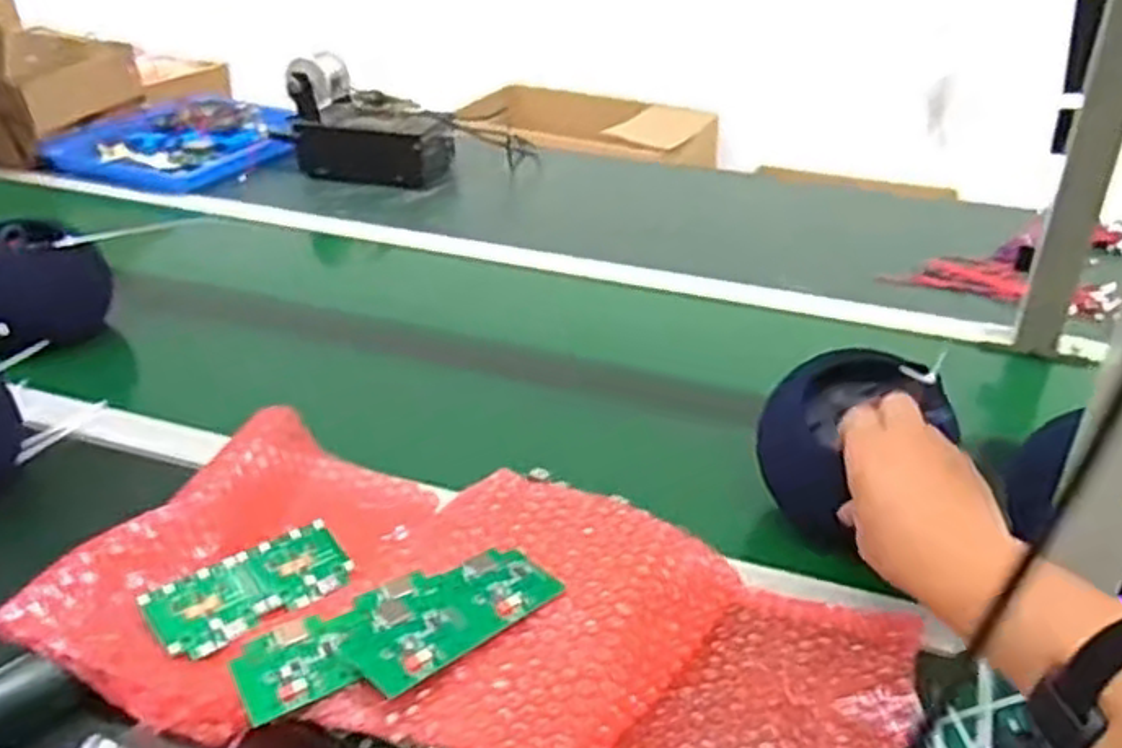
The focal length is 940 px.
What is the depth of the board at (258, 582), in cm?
56.4
